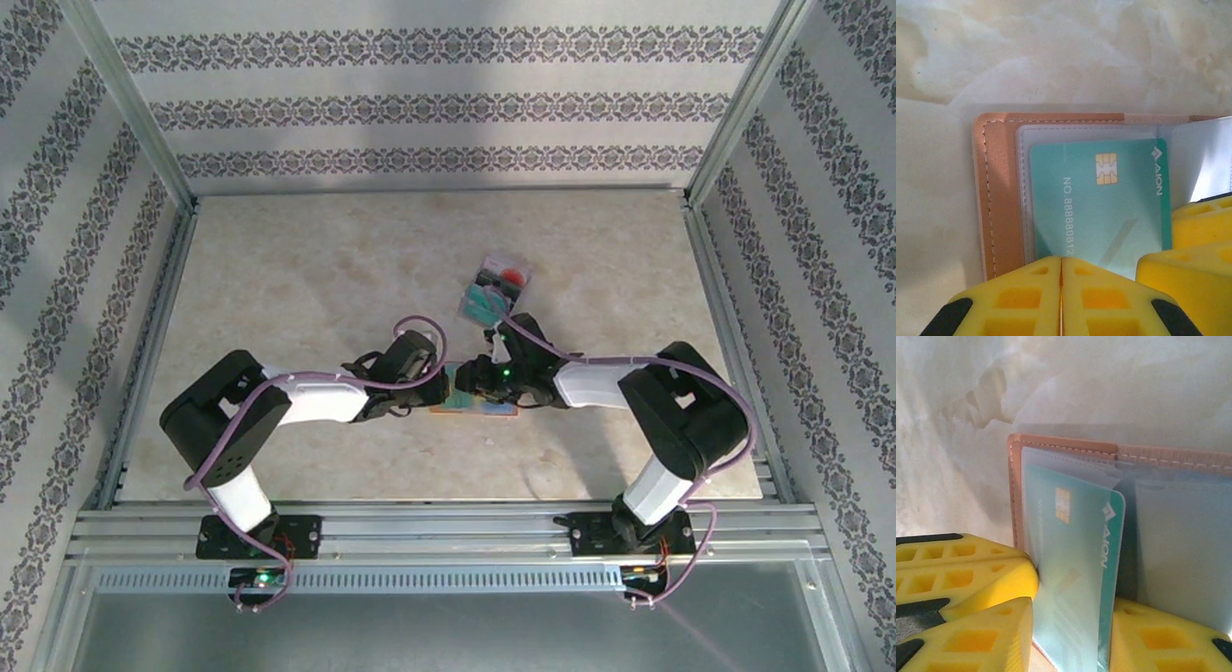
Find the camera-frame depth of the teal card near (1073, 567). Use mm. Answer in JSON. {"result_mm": 90}
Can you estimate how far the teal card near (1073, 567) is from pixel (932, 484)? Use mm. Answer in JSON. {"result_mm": 164}
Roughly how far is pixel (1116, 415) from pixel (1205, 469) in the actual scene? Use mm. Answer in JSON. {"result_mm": 31}
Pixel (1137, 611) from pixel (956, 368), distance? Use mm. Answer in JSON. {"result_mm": 155}
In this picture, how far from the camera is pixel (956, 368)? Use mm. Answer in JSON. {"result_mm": 155}
